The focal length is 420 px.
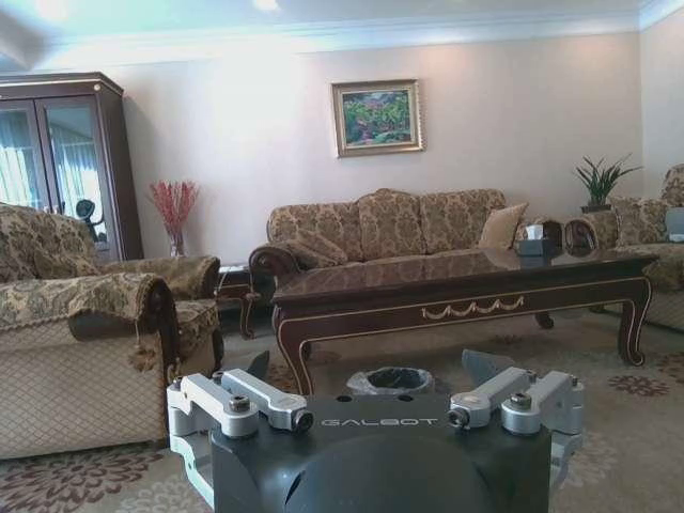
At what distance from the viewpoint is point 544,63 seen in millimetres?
3893

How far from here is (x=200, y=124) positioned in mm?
3657

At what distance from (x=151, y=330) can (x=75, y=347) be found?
27.7cm

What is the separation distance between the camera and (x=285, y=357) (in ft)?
5.71

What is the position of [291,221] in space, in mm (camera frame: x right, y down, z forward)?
(-438, -342, 3497)

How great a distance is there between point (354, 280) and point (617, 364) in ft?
4.21

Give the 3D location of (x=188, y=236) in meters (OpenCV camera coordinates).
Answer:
(-1.377, -0.233, 3.724)

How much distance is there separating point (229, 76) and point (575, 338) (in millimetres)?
3345

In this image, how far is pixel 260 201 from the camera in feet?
12.33

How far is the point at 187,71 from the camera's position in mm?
3611

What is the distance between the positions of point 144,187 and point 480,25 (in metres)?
3.35

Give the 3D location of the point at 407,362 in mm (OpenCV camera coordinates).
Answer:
(341, 535, 2257)

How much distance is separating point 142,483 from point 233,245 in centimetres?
258.6

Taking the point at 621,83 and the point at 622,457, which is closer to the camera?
the point at 622,457

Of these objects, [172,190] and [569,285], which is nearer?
[569,285]

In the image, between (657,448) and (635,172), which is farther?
(635,172)

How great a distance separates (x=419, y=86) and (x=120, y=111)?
260.0 centimetres

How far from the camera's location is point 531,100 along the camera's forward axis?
3.90m

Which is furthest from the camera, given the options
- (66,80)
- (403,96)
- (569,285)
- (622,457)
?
(403,96)

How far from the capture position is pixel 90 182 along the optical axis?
10.797ft

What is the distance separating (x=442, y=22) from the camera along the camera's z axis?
3.78 meters

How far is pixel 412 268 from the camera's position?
7.047 ft

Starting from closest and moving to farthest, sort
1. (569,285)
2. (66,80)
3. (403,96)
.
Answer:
(569,285)
(66,80)
(403,96)
